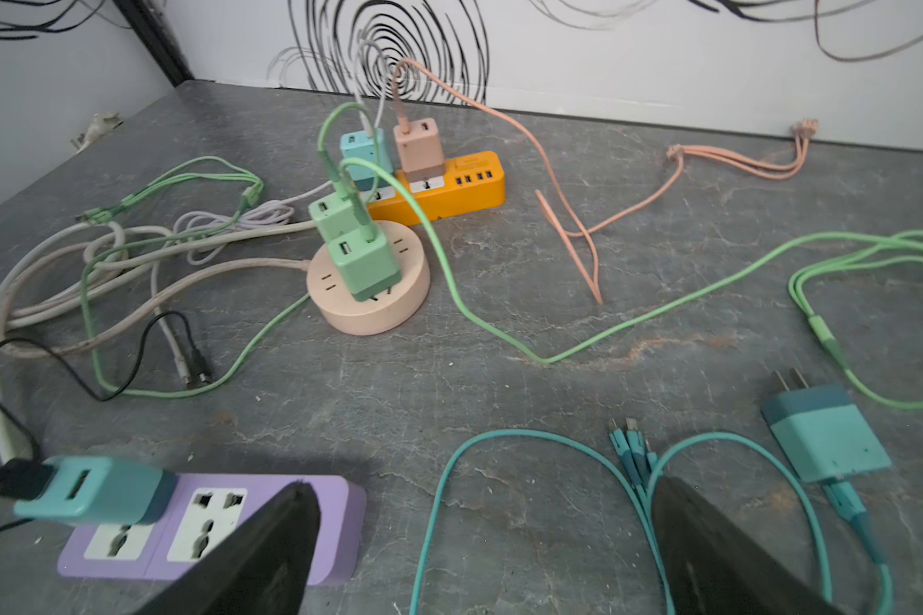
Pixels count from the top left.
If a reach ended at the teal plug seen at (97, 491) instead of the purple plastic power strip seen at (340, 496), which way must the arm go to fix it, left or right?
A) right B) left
A) right
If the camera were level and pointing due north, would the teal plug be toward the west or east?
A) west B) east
A) west
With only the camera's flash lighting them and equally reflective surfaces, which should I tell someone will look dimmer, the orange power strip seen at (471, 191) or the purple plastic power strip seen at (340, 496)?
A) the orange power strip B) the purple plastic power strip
A) the orange power strip
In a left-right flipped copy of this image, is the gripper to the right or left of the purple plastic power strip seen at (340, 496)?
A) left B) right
A) left
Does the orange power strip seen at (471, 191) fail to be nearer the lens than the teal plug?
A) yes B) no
A) yes
